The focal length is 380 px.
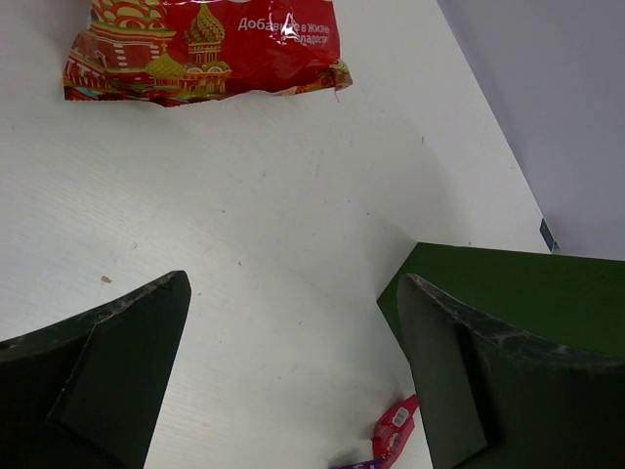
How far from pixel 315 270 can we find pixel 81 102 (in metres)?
0.243

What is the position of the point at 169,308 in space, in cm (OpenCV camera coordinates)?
(-4.6, 2.4, 13.0)

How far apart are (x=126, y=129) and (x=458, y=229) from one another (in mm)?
483

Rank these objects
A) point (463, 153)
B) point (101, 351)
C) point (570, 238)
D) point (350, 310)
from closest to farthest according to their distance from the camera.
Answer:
1. point (101, 351)
2. point (350, 310)
3. point (463, 153)
4. point (570, 238)

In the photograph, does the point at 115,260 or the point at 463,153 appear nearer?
the point at 115,260

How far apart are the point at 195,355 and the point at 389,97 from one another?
1.152 ft

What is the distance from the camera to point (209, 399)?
317 mm

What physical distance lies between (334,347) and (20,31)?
1.194 feet

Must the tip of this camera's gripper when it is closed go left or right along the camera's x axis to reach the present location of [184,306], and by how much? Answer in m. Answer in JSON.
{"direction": "left", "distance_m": 0.041}

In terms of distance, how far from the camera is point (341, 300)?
0.416 metres

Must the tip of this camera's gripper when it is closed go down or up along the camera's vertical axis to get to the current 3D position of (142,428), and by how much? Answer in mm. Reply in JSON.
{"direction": "down", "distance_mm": 38}

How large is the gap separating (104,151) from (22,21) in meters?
0.082

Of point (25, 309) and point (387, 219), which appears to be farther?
point (387, 219)

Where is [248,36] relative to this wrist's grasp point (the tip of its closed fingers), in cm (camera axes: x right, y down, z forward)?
(-3.0, -14.1, 8.5)

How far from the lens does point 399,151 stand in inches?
18.53

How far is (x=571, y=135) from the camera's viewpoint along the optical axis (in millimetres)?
624

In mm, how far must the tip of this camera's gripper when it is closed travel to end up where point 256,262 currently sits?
194

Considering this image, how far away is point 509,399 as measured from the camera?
6.6 centimetres

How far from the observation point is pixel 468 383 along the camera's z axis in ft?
0.273

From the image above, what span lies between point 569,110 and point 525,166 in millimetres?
158

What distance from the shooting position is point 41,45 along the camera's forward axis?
0.749 feet

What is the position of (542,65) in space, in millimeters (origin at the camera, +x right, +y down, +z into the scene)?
(339, -246, 541)

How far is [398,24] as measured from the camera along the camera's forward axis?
45.5 centimetres

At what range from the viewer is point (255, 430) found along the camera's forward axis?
35.0 centimetres

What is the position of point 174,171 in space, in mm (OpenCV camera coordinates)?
(-98, -50, 286)

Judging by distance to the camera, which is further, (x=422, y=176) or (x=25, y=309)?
(x=422, y=176)

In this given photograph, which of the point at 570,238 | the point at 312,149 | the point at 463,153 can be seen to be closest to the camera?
the point at 312,149
